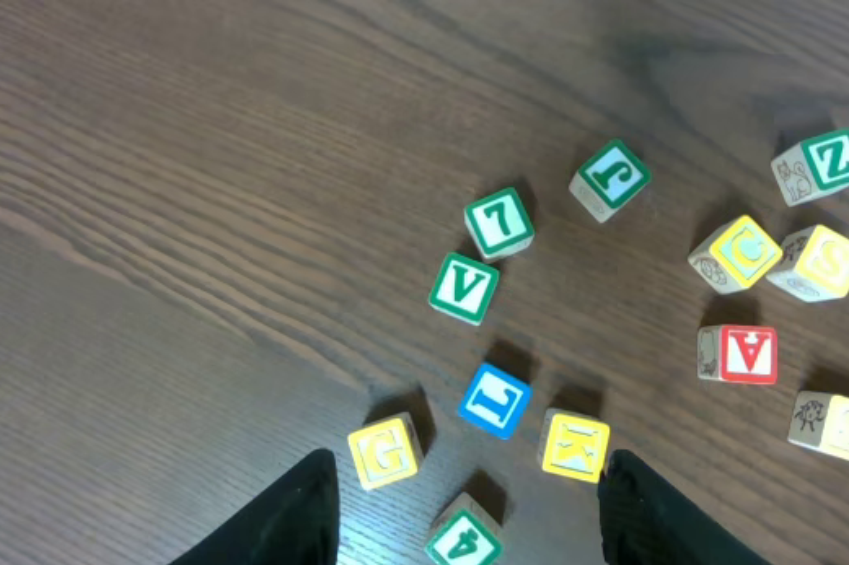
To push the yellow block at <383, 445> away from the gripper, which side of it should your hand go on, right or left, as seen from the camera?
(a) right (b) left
a

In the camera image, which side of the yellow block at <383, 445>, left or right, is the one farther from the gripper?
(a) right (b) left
b

